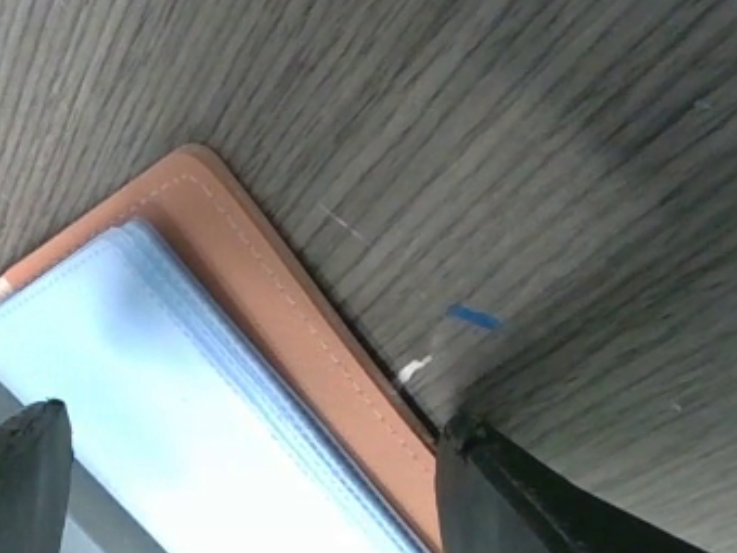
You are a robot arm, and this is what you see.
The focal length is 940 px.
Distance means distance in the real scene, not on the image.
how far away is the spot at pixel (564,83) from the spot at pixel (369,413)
Close to 64mm.

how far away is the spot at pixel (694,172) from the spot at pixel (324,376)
Close to 66mm.

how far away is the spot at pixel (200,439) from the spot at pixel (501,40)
Close to 91mm.

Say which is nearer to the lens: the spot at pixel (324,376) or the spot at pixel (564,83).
The spot at pixel (564,83) is the nearer one.

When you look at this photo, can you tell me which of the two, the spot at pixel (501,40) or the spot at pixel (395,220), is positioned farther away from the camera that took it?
The spot at pixel (395,220).

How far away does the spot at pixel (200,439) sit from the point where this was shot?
The spot at pixel (200,439) sits about 165mm away.

